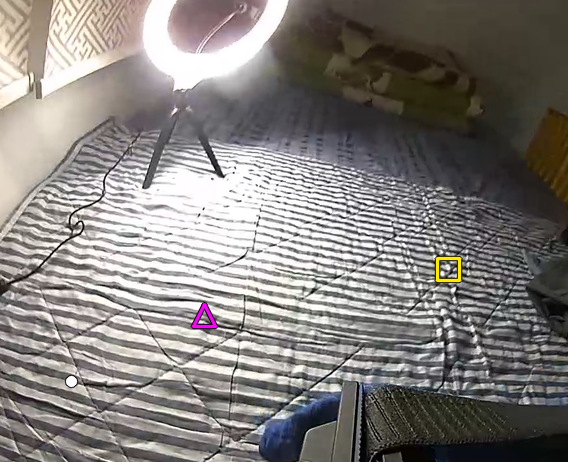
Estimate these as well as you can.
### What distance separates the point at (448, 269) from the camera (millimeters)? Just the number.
695

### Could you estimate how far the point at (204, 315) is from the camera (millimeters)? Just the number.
513

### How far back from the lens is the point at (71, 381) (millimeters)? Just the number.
390

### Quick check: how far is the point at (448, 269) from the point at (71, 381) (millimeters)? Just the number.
644

